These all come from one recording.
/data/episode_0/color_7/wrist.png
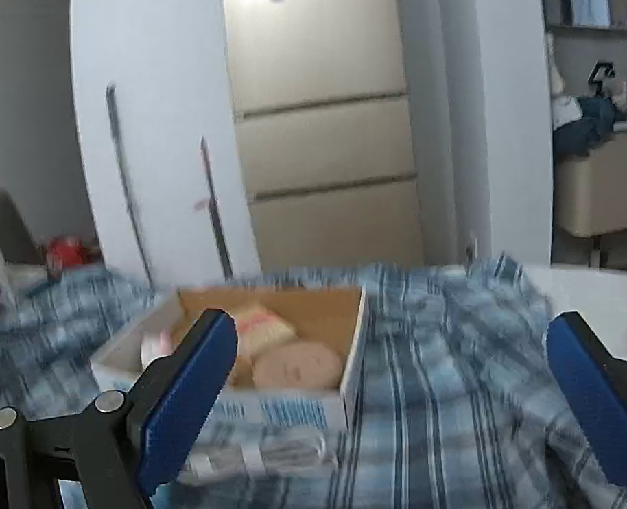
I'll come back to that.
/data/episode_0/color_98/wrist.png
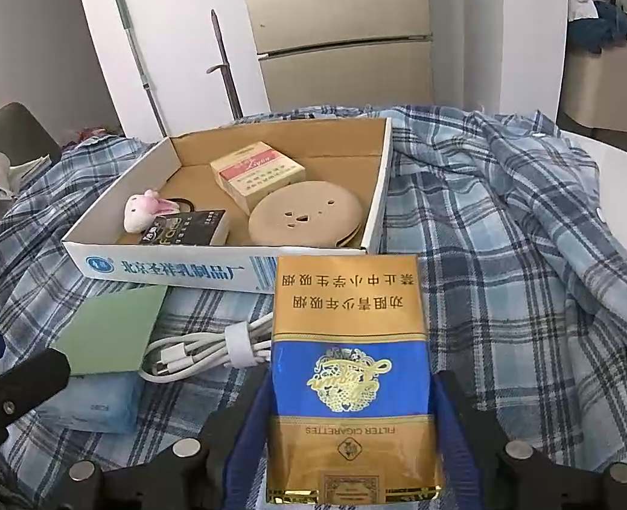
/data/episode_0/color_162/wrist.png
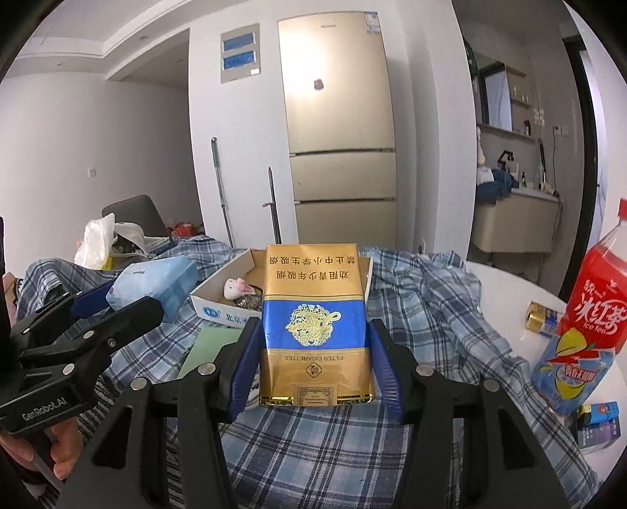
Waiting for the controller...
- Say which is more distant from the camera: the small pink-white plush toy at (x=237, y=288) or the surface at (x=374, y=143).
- The surface at (x=374, y=143) is the farther one.
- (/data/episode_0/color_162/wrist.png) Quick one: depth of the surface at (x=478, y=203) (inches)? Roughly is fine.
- 46 in.
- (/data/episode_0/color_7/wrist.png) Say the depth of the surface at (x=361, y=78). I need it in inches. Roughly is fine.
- Roughly 44 in from the viewpoint.
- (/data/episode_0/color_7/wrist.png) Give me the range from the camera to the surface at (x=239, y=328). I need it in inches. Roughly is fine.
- Close to 17 in.
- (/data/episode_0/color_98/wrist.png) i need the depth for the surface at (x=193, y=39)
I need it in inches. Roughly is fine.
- Maybe 55 in.
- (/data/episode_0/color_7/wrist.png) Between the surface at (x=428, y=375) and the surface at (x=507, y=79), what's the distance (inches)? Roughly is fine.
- My estimate is 46 in.
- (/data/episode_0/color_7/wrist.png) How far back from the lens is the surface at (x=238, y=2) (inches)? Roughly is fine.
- 42 in.
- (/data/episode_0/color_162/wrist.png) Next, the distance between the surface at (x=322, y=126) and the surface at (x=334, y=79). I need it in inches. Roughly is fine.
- Roughly 10 in.
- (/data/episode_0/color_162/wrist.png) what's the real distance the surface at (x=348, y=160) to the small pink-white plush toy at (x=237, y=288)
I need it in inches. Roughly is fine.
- Around 37 in, point to point.
